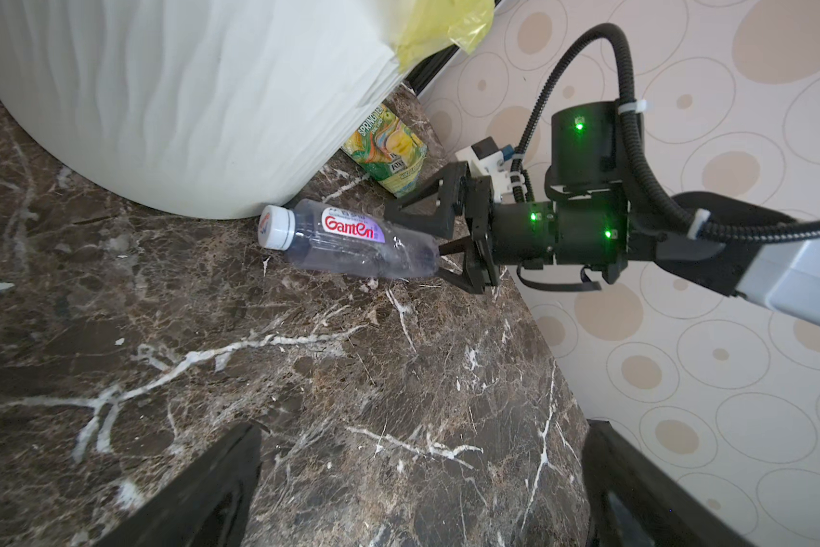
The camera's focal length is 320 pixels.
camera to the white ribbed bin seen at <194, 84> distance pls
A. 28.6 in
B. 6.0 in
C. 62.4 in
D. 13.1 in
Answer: B
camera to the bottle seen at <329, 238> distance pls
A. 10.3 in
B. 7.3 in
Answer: A
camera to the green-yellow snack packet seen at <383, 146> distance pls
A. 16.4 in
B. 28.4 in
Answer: A
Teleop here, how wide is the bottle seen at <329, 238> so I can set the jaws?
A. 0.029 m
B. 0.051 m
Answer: B
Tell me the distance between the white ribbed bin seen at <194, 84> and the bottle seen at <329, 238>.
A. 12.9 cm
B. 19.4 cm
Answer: A
